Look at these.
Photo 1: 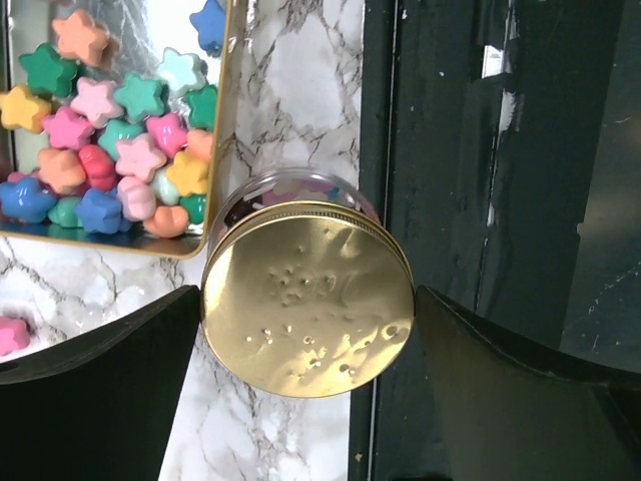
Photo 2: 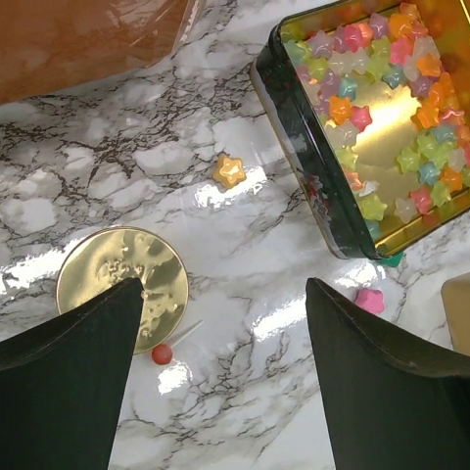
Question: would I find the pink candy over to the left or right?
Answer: right

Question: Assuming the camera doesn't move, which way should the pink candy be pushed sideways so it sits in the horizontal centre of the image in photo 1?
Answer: right

